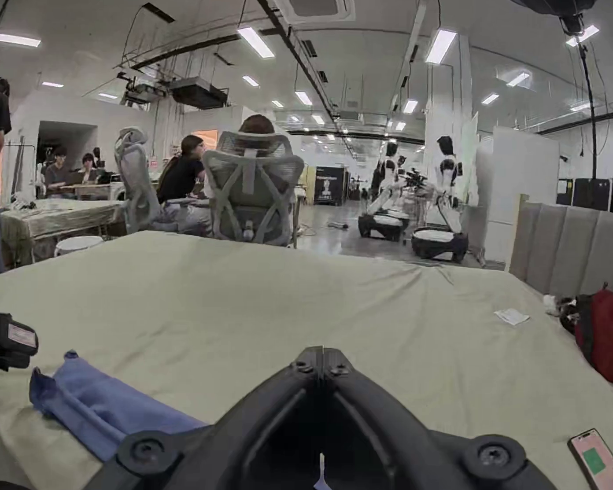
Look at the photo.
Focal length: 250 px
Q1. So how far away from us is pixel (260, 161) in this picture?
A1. 1.11 meters

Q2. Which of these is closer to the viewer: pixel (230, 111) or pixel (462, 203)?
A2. Pixel (462, 203)

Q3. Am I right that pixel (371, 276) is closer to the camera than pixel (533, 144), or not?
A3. Yes

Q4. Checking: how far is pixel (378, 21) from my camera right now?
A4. 4.09 meters

